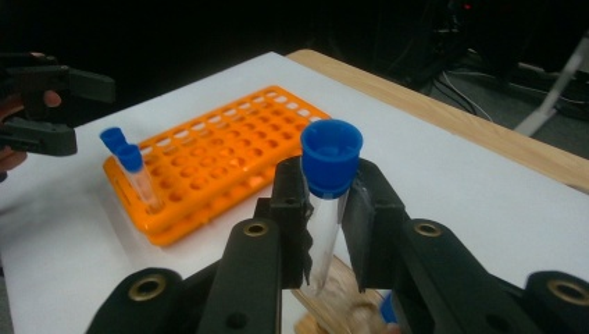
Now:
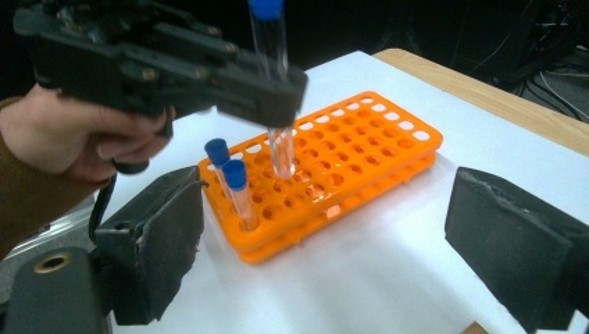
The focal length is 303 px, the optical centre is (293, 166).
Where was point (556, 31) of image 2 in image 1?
[450, 36]
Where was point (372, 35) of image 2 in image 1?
[295, 39]
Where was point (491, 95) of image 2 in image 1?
[383, 87]
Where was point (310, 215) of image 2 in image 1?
[214, 194]
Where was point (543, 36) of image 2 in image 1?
[441, 41]
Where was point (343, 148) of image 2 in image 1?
[248, 135]
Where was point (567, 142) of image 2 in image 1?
[438, 122]
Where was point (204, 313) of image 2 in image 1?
hidden
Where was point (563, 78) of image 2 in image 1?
[460, 76]
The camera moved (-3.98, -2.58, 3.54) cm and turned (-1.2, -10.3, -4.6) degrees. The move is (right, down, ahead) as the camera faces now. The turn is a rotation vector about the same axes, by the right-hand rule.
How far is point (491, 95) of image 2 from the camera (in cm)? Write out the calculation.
Match in image 1: (383, 87)
Lens distortion: small
With the camera's turn undone = (383, 87) rotated by (1.2, 10.3, 4.6) degrees = (454, 84)
Parallax in x = 454 - 491 = -37 px
Pixels from centre = 454 - 293 = 161 px
Depth = (focal length × move right - pixels from centre × move ahead) / parallax = (303 × (-3.98) - 161 × 3.54) / (-37) = (-1205.94 - 569.94) / (-37) = -1775.88 / (-37) = 48.0 cm
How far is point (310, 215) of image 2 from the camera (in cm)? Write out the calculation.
Match in image 1: (214, 194)
Lens distortion: small
With the camera's turn undone = (214, 194) rotated by (1.2, 10.3, 4.6) degrees = (269, 183)
Parallax in x = 269 - 310 = -41 px
Pixels from centre = 269 - 293 = -24 px
Depth = (focal length × move right - pixels from centre × move ahead) / parallax = (303 × (-3.98) - (-24) × 3.54) / (-41) = (-1205.94 - (-84.96)) / (-41) = -1120.98 / (-41) = 27.3 cm
